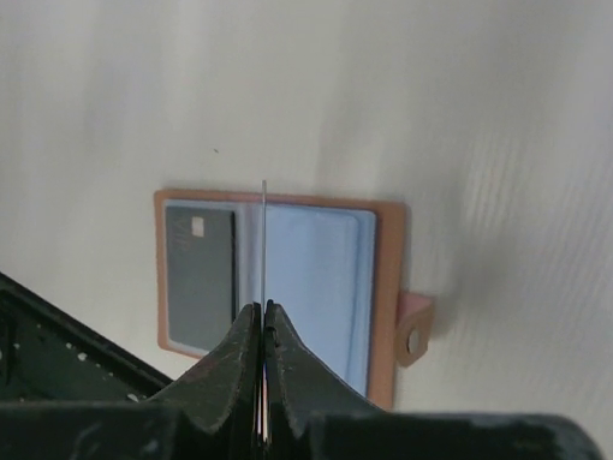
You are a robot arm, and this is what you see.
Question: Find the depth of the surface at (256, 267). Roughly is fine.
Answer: about 25 centimetres

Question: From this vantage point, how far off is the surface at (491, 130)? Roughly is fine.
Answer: about 20 centimetres

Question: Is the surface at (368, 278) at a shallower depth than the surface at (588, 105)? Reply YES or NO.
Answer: NO

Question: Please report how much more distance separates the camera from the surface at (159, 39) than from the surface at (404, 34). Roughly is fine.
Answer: about 7 centimetres

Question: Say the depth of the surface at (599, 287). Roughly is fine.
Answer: about 18 centimetres

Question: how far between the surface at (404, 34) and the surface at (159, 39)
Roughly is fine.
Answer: about 15 centimetres

